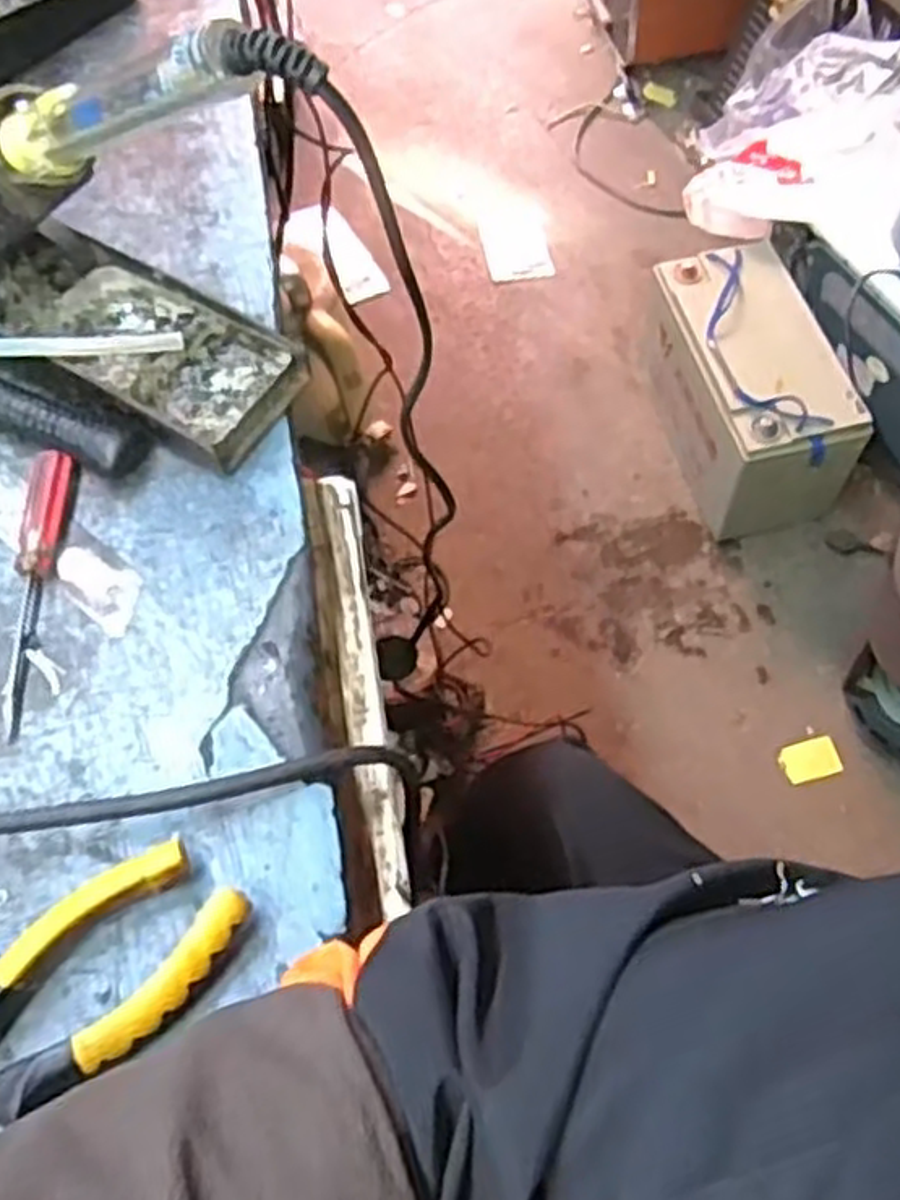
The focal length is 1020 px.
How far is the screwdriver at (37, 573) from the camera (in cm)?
41.3
